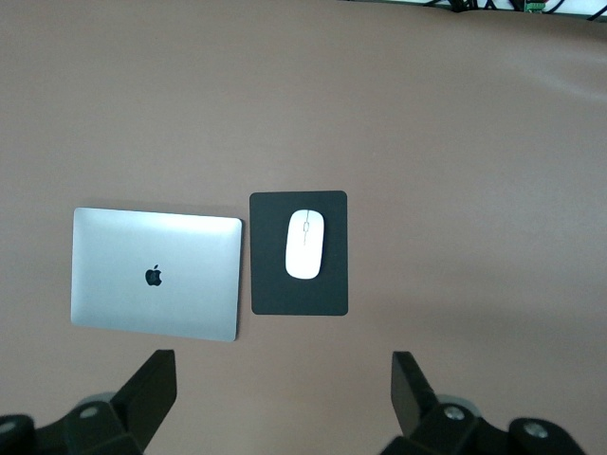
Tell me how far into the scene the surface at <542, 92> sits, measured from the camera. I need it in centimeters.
about 57.6 cm

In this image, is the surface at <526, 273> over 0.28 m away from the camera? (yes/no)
yes

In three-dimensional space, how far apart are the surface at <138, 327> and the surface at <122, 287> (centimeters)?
about 7.6 cm

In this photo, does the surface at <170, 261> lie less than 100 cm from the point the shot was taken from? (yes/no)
yes

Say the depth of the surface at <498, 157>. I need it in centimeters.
about 58.6 cm

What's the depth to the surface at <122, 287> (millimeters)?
about 642 mm

